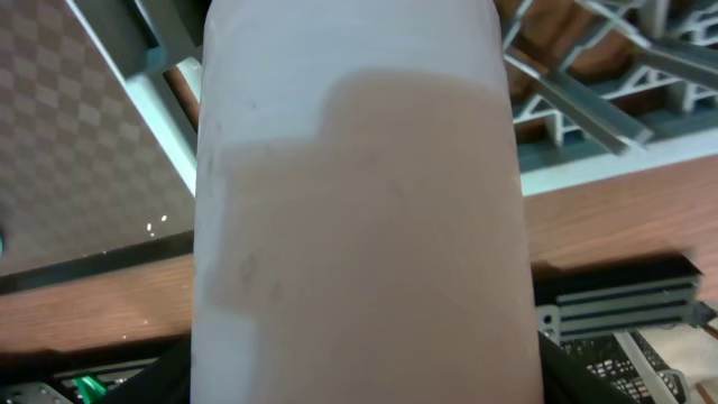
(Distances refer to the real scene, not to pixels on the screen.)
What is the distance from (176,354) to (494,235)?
0.08m

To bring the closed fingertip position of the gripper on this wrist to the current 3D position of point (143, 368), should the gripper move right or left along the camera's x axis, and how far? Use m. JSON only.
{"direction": "left", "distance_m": 0.043}

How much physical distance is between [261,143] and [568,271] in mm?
308

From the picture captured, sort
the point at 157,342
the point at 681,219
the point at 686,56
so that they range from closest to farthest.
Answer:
the point at 157,342 < the point at 686,56 < the point at 681,219

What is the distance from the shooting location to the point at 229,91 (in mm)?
66

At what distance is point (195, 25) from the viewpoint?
0.16 meters

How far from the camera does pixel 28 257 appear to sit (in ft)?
1.00

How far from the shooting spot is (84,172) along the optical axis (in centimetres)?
25.5

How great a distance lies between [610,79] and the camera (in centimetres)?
20.6

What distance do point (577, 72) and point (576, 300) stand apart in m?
0.18

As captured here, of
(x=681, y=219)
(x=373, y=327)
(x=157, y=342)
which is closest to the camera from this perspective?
(x=373, y=327)

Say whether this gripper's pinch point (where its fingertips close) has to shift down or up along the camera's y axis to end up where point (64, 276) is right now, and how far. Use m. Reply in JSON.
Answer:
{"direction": "down", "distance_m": 0.030}

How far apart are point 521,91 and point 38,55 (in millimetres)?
284

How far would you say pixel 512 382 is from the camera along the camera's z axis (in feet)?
0.20

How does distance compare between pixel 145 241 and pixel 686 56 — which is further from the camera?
pixel 145 241

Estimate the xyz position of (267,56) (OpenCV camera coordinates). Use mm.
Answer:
(-15, -25, 62)

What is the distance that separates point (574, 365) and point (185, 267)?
302 millimetres

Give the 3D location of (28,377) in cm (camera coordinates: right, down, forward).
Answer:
(-34.5, 18.7, 38.2)

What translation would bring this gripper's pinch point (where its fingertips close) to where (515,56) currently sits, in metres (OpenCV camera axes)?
(0.083, -0.109, 0.092)

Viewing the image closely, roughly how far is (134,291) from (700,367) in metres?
2.44

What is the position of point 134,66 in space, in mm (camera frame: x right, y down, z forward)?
(-74, -45, 121)

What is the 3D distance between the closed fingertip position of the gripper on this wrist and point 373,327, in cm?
4.5

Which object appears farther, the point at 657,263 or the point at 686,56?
the point at 657,263

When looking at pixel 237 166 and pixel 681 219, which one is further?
pixel 681 219

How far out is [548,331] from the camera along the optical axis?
0.09 metres

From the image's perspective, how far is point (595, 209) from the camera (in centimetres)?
26.0

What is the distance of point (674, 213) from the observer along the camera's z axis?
25.9 cm
